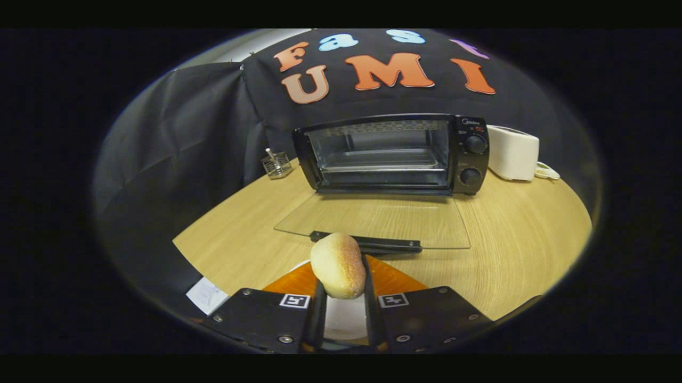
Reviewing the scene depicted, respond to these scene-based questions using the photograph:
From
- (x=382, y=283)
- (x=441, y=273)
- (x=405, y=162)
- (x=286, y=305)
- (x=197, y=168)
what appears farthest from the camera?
(x=197, y=168)

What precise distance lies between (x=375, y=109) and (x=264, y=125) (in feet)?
2.607

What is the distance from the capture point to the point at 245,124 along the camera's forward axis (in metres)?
0.939

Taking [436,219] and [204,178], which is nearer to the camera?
[436,219]

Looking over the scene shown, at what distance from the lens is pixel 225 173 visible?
3.100ft

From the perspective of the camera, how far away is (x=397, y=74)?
0.591m

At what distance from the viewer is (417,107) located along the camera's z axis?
687mm

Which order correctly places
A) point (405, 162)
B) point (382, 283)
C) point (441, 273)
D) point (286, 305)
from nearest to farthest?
point (286, 305)
point (382, 283)
point (441, 273)
point (405, 162)

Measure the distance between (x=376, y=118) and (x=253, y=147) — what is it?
1.052m

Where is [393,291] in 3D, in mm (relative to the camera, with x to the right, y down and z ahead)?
(27, 61, 84)

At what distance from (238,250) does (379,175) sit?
0.373 m

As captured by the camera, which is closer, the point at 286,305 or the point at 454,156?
the point at 286,305

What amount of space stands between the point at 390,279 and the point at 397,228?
0.215m

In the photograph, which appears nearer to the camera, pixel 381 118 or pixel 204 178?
pixel 381 118

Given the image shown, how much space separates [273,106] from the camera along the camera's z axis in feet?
3.031

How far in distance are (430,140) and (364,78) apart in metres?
0.540

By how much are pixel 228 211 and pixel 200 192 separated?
556 mm

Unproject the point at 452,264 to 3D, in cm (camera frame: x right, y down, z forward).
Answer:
(15.5, 11.0, 20.1)

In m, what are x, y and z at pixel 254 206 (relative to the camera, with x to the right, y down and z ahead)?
(-0.296, 0.028, 0.516)

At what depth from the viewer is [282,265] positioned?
26.5 centimetres

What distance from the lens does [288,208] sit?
45.4 centimetres

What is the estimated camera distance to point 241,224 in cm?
42.2

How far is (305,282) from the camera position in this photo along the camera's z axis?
0.319ft
